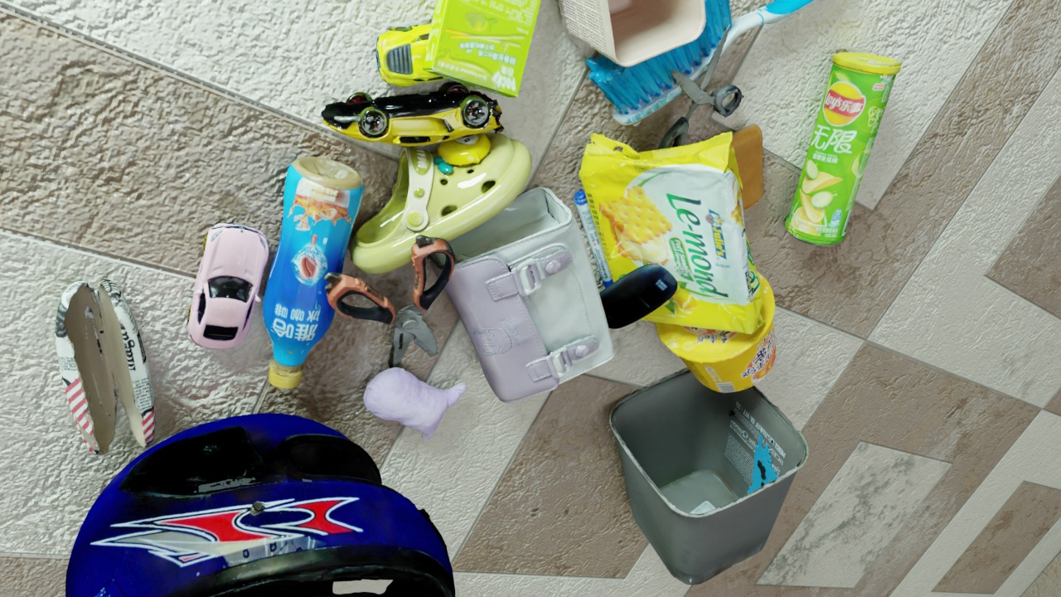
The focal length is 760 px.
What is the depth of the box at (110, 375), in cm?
65.6
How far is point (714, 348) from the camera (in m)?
0.86
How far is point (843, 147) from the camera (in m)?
0.85
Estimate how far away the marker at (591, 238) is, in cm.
83.9
